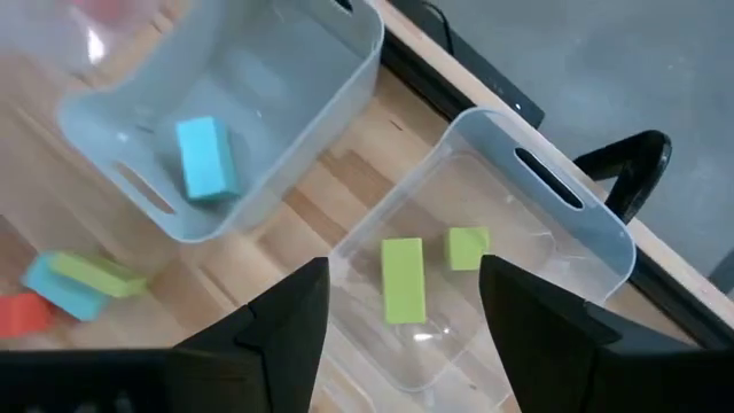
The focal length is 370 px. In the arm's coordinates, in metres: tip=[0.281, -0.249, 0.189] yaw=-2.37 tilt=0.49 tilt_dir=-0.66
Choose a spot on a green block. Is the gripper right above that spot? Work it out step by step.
Green block: at (404, 282)
Going straight down, the gripper lands at: (405, 260)
Error right in the image: about 0.000 m
Error up in the image: about -0.016 m
Image right, in the arm's axes = (cos(yaw), sin(yaw)) = (cos(-2.37), sin(-2.37)) = (-0.717, -0.697)
Image up, in the arm's axes = (-sin(yaw), cos(yaw)) = (0.697, -0.717)
Move = error right * image right + error up * image up = 0.000 * (-0.717, -0.697) + (-0.016) * (0.697, -0.717) = (-0.011, 0.011) m
Goal = tip + move = (0.281, -0.249) + (-0.011, 0.011) = (0.270, -0.238) m
Distance to move = sqrt((-0.011)^2 + 0.011^2) = 0.016 m
Lined up (within 0.02 m)? 0.016 < 0.02, so yes
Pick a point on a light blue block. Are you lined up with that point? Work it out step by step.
Light blue block: at (80, 299)
Going straight down, the gripper lands at: (405, 260)
Error right in the image: about -0.263 m
Error up in the image: about -0.035 m
Image right, in the arm's axes = (cos(yaw), sin(yaw)) = (cos(-2.37), sin(-2.37)) = (-0.717, -0.697)
Image up, in the arm's axes = (-sin(yaw), cos(yaw)) = (0.697, -0.717)
Move = error right * image right + error up * image up = -0.263 * (-0.717, -0.697) + (-0.035) * (0.697, -0.717) = (0.164, 0.208) m
Goal = tip + move = (0.281, -0.249) + (0.164, 0.208) = (0.445, -0.041) m
Distance to move = sqrt(0.164^2 + 0.208^2) = 0.265 m
Lined up (within 0.02 m)? 0.265 >= 0.02, so no
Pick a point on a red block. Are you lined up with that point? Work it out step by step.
Red block: at (24, 308)
Going straight down, the gripper lands at: (405, 260)
Error right in the image: about -0.298 m
Error up in the image: about -0.039 m
Image right, in the arm's axes = (cos(yaw), sin(yaw)) = (cos(-2.37), sin(-2.37)) = (-0.717, -0.697)
Image up, in the arm's axes = (-sin(yaw), cos(yaw)) = (0.697, -0.717)
Move = error right * image right + error up * image up = -0.298 * (-0.717, -0.697) + (-0.039) * (0.697, -0.717) = (0.186, 0.236) m
Goal = tip + move = (0.281, -0.249) + (0.186, 0.236) = (0.467, -0.013) m
Distance to move = sqrt(0.186^2 + 0.236^2) = 0.300 m
Lined up (within 0.02 m)? 0.300 >= 0.02, so no
